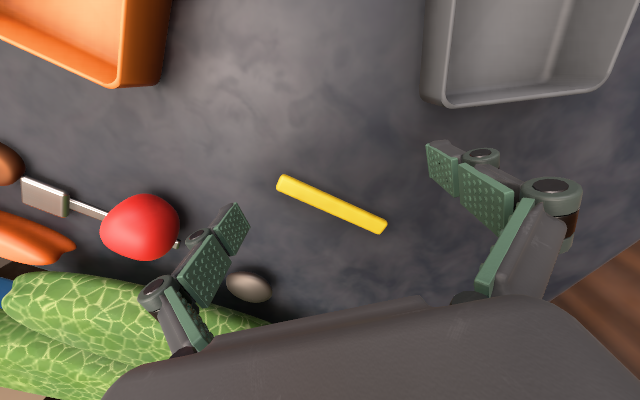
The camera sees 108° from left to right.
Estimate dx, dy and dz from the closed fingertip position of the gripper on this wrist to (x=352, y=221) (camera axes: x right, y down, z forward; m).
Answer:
(0.026, 0.030, 0.068)

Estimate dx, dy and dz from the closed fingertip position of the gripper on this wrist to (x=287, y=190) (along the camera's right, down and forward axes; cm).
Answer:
(-3.8, -0.1, 5.3)

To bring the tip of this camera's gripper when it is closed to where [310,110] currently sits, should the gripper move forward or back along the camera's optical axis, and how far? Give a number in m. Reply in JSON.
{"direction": "forward", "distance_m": 0.027}

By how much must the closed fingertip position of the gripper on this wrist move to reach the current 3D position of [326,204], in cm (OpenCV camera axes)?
(-0.1, 1.2, 5.9)

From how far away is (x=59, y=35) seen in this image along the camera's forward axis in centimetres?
17.2

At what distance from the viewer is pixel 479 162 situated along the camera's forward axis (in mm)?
113

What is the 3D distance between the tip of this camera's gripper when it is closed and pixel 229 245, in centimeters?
7.8

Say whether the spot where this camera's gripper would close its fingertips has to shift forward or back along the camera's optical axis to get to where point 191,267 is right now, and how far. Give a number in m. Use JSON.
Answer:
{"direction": "back", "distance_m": 0.052}

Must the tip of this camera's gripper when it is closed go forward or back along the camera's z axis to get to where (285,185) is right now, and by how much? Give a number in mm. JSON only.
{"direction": "forward", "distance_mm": 50}

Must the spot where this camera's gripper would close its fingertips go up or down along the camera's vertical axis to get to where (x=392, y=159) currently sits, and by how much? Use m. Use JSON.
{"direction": "up", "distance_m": 0.030}

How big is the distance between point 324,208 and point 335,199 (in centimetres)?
1.4

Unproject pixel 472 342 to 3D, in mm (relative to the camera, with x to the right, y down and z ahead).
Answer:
(23, 22, 35)

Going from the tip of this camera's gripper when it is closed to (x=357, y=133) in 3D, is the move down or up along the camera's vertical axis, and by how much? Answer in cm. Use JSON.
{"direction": "up", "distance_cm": 5.1}

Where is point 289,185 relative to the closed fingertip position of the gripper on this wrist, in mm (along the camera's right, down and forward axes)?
(-36, -6, 50)

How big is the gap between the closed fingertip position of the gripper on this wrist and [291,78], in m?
0.095

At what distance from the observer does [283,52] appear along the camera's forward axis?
0.177m

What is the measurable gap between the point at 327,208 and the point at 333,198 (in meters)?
0.012

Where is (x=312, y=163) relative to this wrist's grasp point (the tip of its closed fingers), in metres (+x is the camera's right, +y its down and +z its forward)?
(-0.014, -0.027, 0.049)

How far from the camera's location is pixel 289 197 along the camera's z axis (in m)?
0.236

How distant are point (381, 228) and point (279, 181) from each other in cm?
11.4
